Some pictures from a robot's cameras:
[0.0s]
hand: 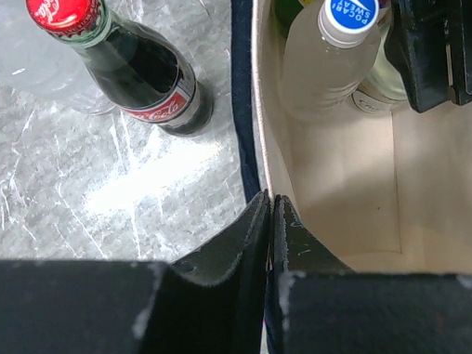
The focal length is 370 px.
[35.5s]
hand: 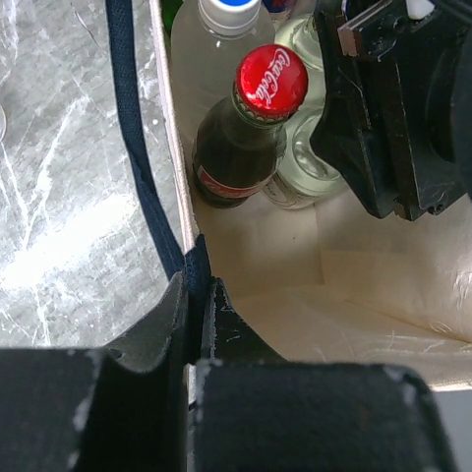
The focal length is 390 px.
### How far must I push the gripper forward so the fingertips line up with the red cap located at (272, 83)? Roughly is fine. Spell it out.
five centimetres

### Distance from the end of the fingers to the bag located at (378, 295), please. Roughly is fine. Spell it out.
seventeen centimetres

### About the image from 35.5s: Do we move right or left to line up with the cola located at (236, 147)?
right

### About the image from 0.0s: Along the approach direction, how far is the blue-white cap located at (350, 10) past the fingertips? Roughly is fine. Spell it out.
ten centimetres

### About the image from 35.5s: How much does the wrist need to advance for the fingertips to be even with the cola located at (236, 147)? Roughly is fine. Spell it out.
eight centimetres

